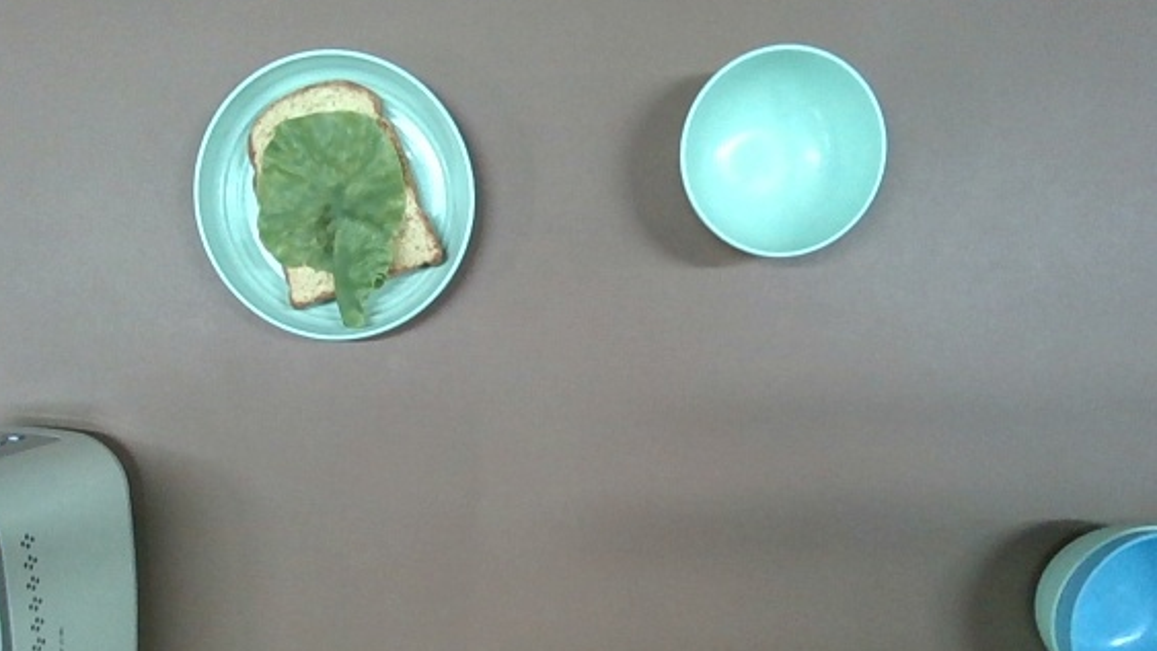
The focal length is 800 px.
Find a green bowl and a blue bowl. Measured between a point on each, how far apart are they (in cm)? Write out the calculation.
Green bowl: at (784, 136), depth ≈ 56.0 cm
Blue bowl: at (1100, 584), depth ≈ 59.7 cm
Gap across the image ≈ 41.1 cm
Depth gap = 59.7 − 56.0 = 3.7 cm
Total distance = √(gap across the image² + depth gap²) = √(41.1² + 3.7²) = 41.3 cm
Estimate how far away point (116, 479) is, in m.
0.592
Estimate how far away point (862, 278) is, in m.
0.585
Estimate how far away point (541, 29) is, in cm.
56.2
